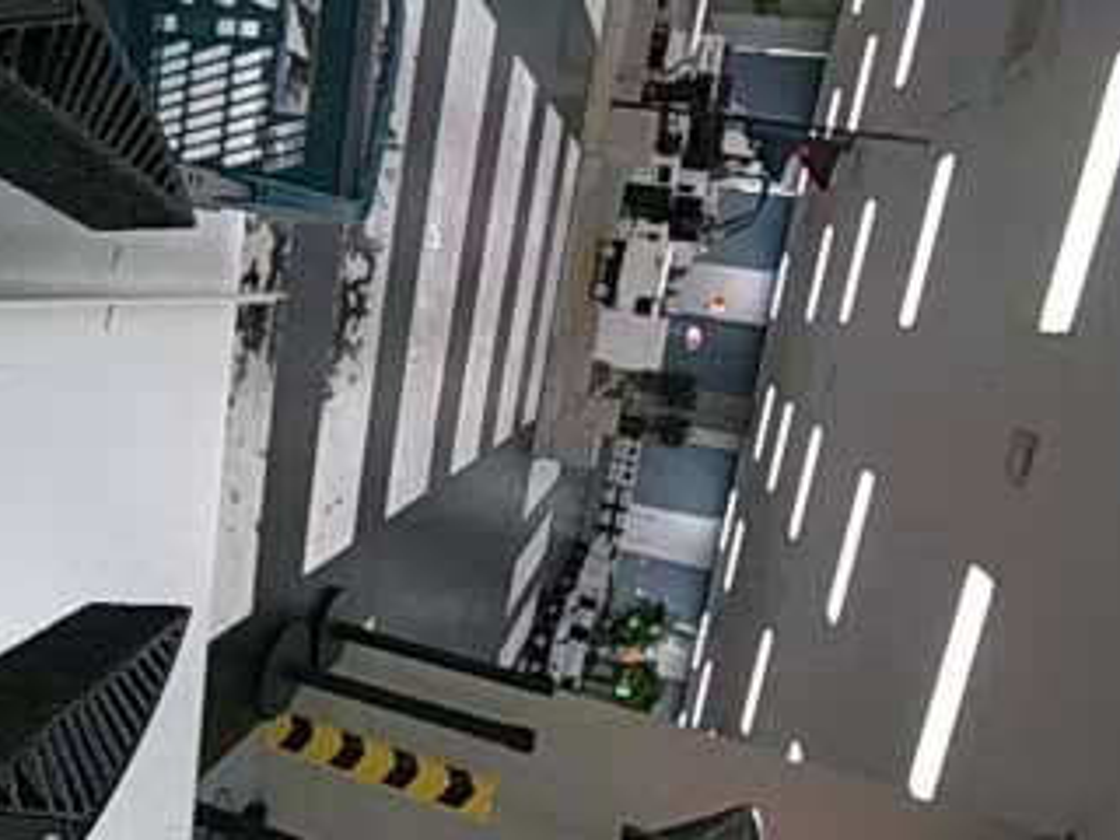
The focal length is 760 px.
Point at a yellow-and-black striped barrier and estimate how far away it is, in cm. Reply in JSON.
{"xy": [372, 761], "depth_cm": 245.9}
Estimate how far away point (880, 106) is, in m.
7.993
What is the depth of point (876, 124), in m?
8.069
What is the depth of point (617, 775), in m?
2.578
